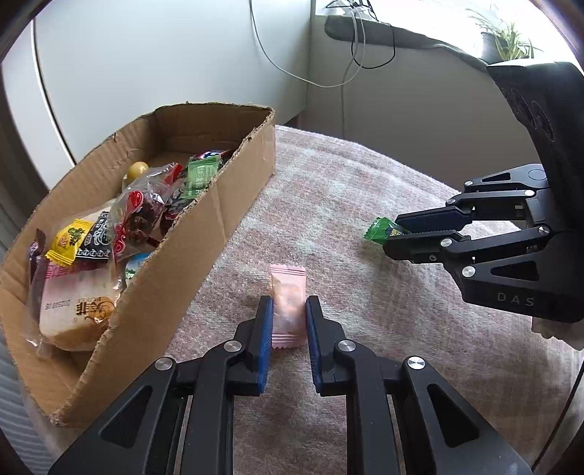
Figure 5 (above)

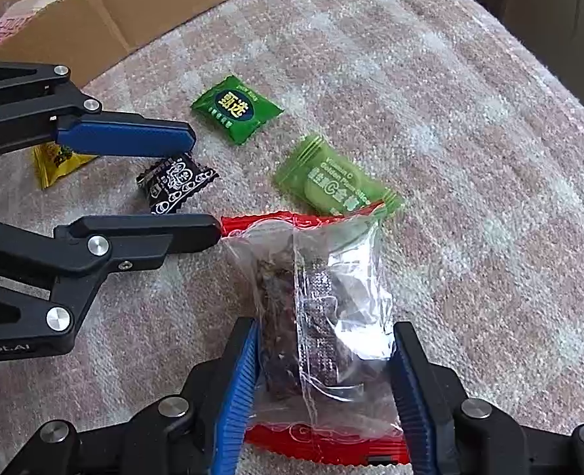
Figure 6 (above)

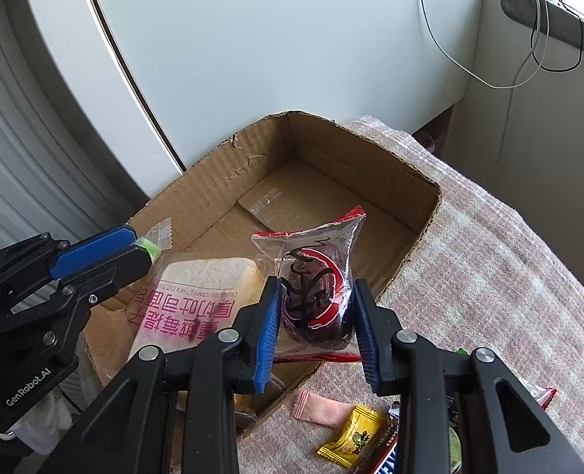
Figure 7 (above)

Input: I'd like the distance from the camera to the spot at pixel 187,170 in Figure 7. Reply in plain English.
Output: I'd say 20.6 centimetres.
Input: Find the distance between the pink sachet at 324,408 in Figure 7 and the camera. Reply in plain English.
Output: Roughly 15.1 centimetres from the viewpoint.
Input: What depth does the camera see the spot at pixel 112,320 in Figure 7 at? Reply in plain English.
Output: It's 19.2 centimetres away.
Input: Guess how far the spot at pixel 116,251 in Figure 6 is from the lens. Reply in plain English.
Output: It's 12.3 centimetres away.
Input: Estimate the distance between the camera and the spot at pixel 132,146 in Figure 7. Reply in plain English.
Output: 17.0 centimetres.
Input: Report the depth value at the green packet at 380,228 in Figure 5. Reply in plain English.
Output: The depth is 15.6 centimetres.
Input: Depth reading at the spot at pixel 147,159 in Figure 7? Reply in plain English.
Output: Maybe 18.7 centimetres.
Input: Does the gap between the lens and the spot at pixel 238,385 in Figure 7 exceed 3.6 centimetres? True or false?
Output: True.
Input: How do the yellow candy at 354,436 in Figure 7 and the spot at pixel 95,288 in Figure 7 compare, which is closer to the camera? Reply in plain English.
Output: The spot at pixel 95,288 in Figure 7, by the look of it.
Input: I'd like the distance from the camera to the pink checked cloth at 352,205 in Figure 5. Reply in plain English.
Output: 18.7 centimetres.
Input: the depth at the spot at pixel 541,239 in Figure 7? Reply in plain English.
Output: Around 17.3 centimetres.
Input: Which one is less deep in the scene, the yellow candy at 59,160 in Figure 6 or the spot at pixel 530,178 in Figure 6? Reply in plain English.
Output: I'd say the spot at pixel 530,178 in Figure 6.
